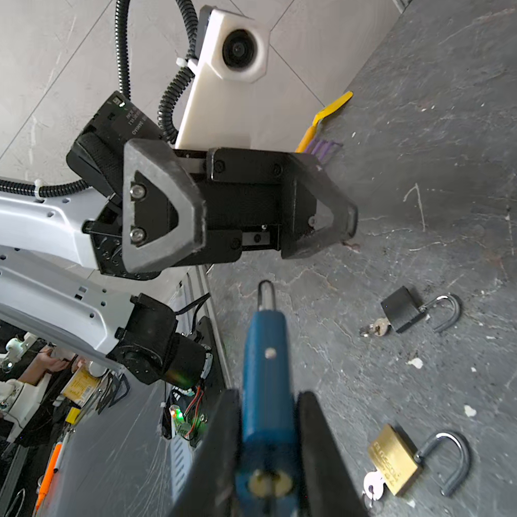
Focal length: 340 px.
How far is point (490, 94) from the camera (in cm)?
39.5
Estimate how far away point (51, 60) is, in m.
0.63
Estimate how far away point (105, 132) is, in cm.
25.1
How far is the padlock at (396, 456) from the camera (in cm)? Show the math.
True span: about 2.8 cm
Endpoints: (380, 472), (408, 445)
Span in pixels = sqrt((408 - 380)^2 + (472 - 445)^2) = 39 px
Distance from the camera = focal length * true span / span in pixels = 340 * 2.8 / 39 = 24.4 cm
